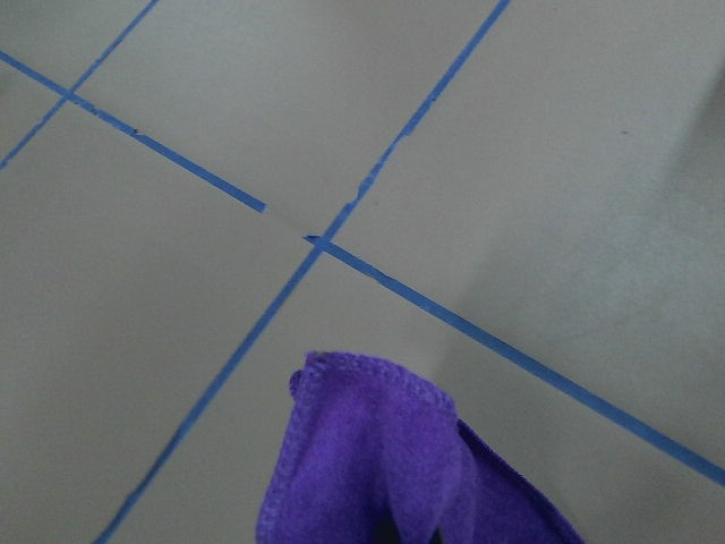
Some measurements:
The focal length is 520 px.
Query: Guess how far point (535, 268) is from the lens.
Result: ~42 cm
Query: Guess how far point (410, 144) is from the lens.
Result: ~49 cm
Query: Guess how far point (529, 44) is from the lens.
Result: ~51 cm
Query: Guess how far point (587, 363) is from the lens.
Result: ~38 cm
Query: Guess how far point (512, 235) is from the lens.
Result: ~43 cm
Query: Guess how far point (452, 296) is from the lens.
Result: ~42 cm
